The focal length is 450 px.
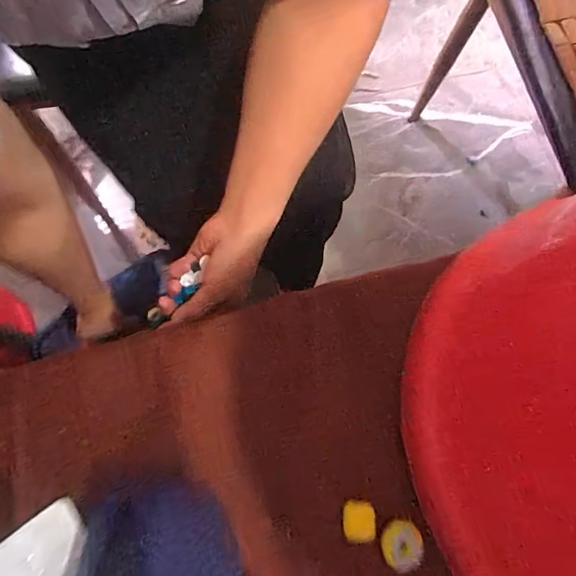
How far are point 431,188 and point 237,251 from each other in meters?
0.786

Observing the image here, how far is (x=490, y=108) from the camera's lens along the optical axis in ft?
3.696

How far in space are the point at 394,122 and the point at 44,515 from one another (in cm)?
107.5

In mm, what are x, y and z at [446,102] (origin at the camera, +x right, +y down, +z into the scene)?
(403, -475, 1140)

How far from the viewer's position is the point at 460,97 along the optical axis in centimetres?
113.5

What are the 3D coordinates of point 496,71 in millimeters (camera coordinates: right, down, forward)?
(533, -554, 1139)

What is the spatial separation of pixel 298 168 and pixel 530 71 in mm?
464

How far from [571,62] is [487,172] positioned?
1.664 ft

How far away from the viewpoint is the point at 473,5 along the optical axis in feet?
2.717

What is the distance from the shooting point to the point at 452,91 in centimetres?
113.6

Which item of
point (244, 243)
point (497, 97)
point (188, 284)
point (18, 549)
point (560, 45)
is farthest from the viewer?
point (497, 97)

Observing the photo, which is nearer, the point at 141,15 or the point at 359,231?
the point at 141,15

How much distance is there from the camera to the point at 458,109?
1.134 meters

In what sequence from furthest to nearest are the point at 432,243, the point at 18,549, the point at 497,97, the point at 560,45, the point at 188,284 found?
the point at 497,97
the point at 432,243
the point at 560,45
the point at 188,284
the point at 18,549

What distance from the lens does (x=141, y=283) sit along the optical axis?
0.778 metres

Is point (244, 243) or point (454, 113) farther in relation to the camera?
point (454, 113)

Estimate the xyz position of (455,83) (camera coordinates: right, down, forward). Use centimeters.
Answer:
(42.8, -52.3, 113.8)

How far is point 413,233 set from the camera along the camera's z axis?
1006 mm

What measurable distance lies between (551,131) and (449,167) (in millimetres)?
447

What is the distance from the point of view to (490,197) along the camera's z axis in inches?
41.90

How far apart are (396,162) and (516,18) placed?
17.18 inches

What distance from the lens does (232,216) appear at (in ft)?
1.340

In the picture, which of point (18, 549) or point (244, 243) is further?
point (244, 243)
